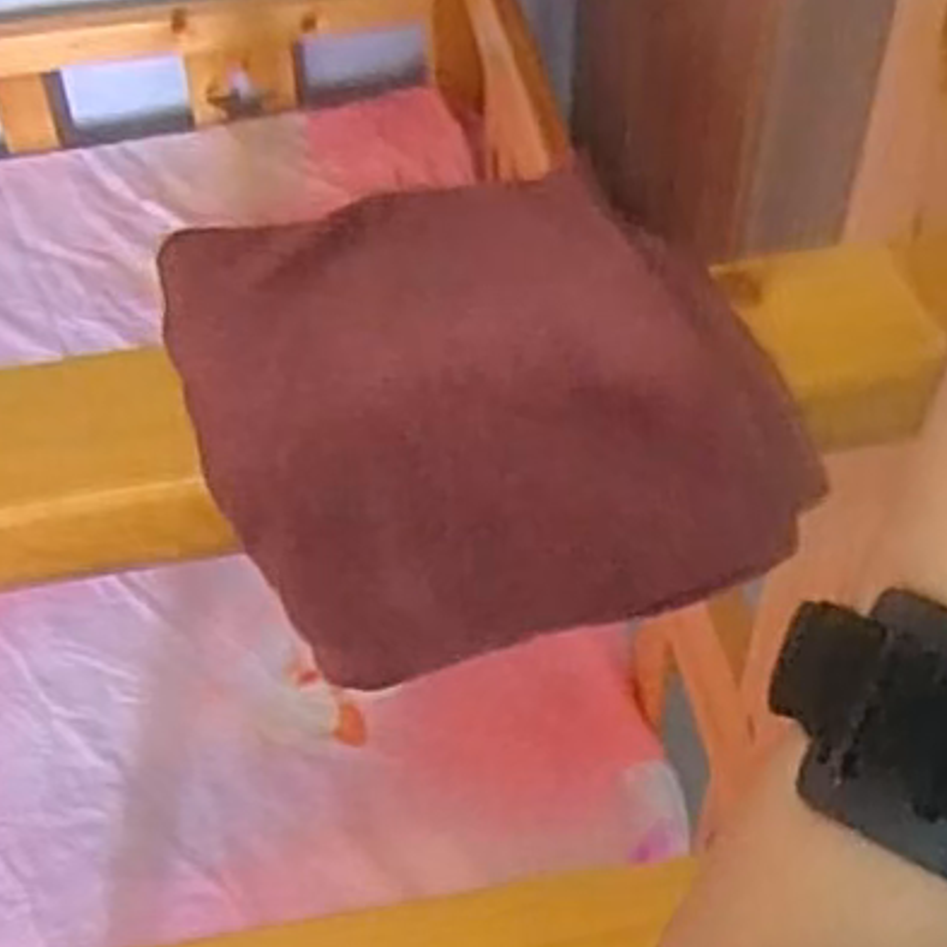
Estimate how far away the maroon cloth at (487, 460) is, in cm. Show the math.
Opposite edges: (206, 485), (753, 338)
True span ≈ 15.8 cm
Span in pixels = sqrt((753 - 206)^2 + (485 - 338)^2) = 566 px
Focal length ≈ 1510 px
Distance from the camera = focal length * true span / span in pixels = 1510 * 15.8 / 566 = 42.2 cm
